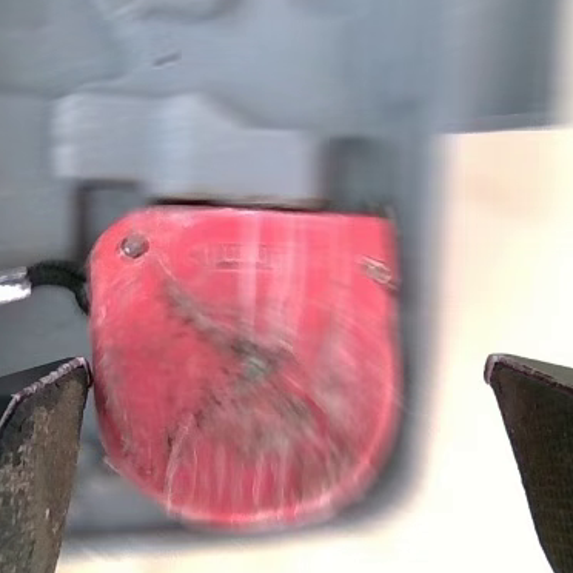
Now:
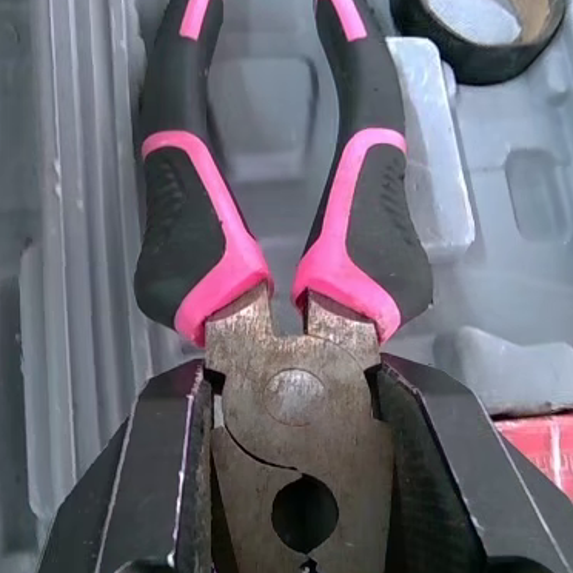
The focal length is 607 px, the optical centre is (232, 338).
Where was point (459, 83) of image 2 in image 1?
out of view
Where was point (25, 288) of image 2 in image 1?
out of view
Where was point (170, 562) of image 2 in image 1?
on the gripper
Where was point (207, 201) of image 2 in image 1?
out of view
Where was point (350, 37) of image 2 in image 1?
out of view
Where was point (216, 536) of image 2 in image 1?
on the gripper
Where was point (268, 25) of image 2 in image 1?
out of view
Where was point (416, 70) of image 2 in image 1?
out of view
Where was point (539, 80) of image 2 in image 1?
out of view
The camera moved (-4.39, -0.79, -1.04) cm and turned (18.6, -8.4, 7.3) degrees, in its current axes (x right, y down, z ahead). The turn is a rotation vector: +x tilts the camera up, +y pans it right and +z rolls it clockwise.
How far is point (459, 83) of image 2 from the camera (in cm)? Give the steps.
Match in image 1: out of view, so can't triangulate
Depth by eye ≈ 14.3 cm
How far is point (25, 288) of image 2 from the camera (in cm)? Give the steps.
Match in image 1: out of view, so can't triangulate
Depth by eye ≈ 12.1 cm
